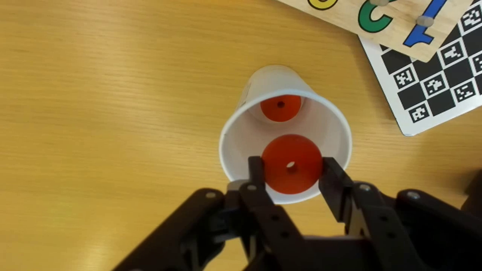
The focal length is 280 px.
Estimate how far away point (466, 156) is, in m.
0.306
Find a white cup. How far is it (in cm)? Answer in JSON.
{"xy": [318, 123], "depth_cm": 22.7}
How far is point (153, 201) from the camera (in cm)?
36.0
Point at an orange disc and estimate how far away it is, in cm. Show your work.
Location: (292, 154)
Edge pixels: (288, 134), (297, 193)
Span in the image = √((297 − 288)² + (193 − 134)²) = 60 px
Physical span ≈ 3.6 cm
Depth = focal length × physical span / span in the image = 280 × 3.6 / 60 = 16.8 cm
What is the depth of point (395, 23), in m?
0.216
